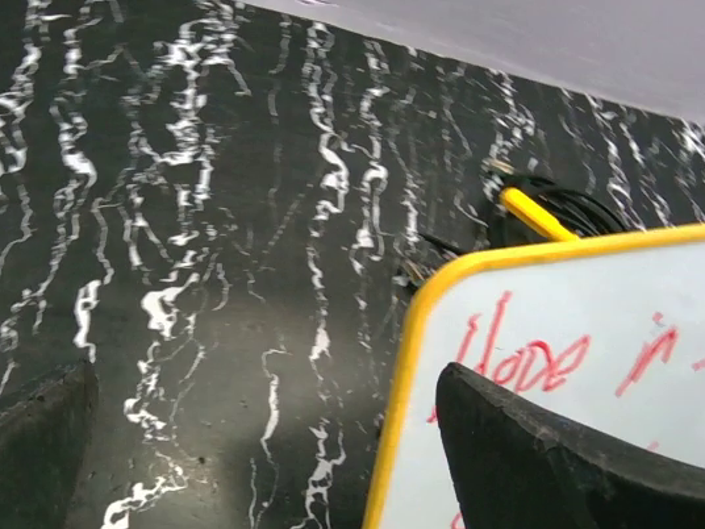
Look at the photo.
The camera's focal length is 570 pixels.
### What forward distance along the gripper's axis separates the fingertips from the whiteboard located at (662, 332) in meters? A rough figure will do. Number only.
0.08

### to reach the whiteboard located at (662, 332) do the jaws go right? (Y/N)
Y.

